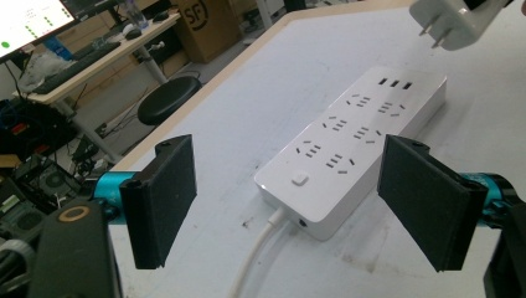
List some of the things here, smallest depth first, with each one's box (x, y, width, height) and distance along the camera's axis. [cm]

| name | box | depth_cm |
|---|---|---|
| white power strip | [254, 67, 193, 174] | 23.9 |
| wooden desk | [110, 0, 416, 298] | 40.4 |
| wooden desk | [27, 12, 153, 151] | 110.2 |
| black round stool | [138, 76, 64, 49] | 114.6 |
| black keyboard | [32, 42, 88, 52] | 117.0 |
| black computer mouse | [124, 29, 17, 11] | 134.0 |
| black computer mouse | [153, 11, 16, 11] | 143.6 |
| cardboard box | [0, 154, 21, 15] | 192.7 |
| cardboard box | [172, 0, 70, 63] | 239.6 |

